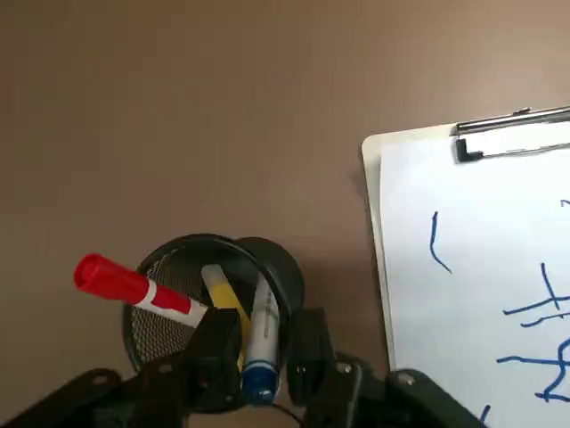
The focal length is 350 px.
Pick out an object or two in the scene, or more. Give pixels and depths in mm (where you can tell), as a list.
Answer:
- red-topped pen [134,285]: 169 mm
- black mesh pen cup [158,332]
- yellow pen [223,299]: 221 mm
- blue pen [261,344]

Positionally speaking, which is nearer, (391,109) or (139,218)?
(391,109)

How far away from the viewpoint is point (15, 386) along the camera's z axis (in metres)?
0.299

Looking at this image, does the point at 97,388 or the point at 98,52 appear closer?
the point at 97,388

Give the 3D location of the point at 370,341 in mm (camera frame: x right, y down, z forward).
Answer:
(61, 90, 252)

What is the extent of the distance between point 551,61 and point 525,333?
7.47 inches

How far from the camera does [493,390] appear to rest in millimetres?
235

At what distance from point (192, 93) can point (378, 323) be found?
0.761 feet

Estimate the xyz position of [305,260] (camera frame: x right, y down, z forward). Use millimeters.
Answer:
(13, 33, 262)

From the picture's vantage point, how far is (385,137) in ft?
0.833

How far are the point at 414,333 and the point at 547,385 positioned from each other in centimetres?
9.0

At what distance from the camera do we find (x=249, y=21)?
276 millimetres

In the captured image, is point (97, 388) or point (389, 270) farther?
point (389, 270)

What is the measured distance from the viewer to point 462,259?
24.1cm

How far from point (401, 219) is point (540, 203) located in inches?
3.65

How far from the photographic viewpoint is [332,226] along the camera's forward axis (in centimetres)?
25.9

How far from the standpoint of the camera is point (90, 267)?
0.499 ft

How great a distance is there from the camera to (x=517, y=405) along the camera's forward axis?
23.3cm
